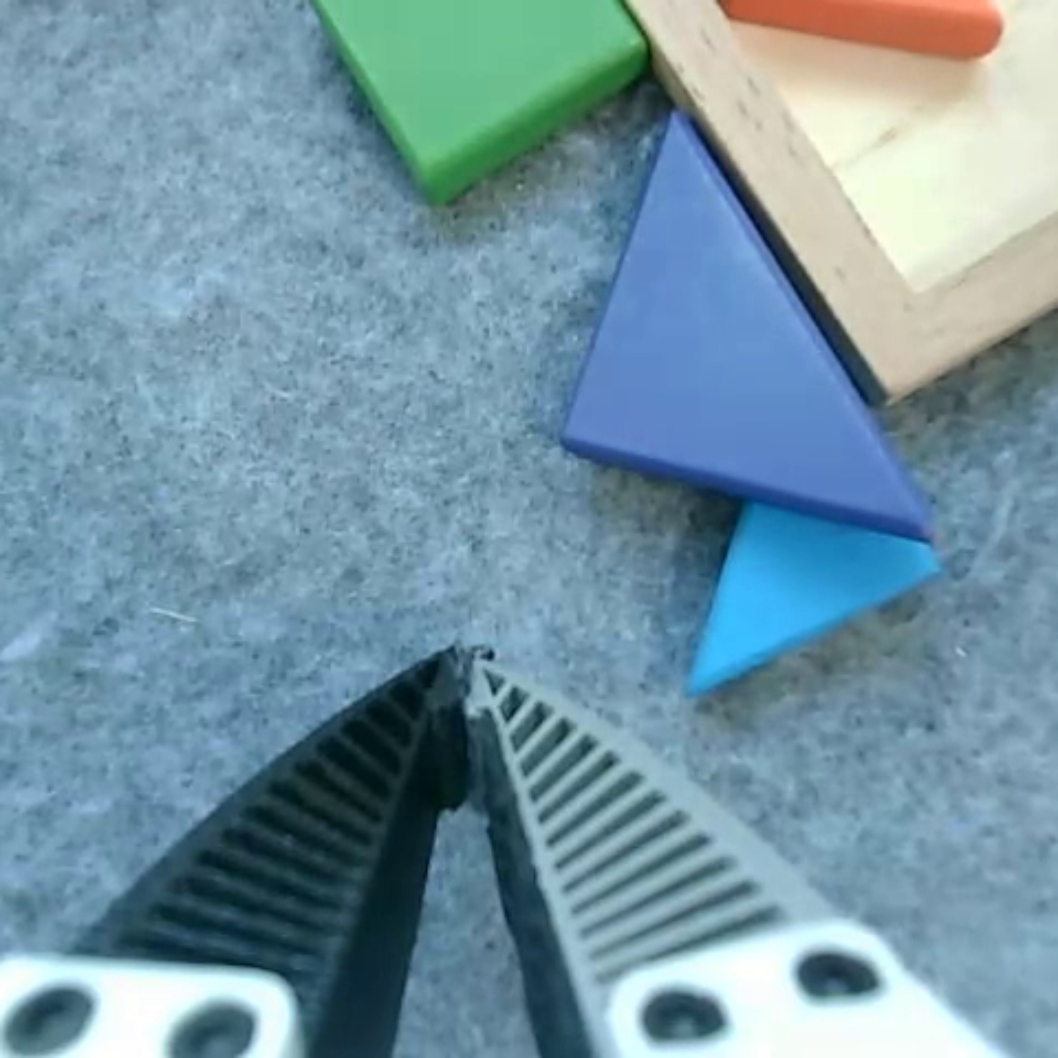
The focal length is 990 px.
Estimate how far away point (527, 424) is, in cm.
13.8
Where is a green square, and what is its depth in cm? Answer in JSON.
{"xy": [468, 82], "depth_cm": 13.4}
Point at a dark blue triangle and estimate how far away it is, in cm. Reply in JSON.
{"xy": [713, 384], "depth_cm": 12.1}
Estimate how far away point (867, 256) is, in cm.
12.4
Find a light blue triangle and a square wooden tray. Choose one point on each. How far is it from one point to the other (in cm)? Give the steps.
Light blue triangle: at (801, 571), depth: about 12.1 cm
Square wooden tray: at (948, 199), depth: about 12.9 cm
Difference across the image: about 5.2 cm
Depth difference = 12.9 - 12.1 = 0.8 cm
Total distance = sqrt(difference across the image^2 + depth difference^2) = sqrt(5.2^2 + 0.8^2) = 5.3 cm
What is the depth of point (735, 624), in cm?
12.2
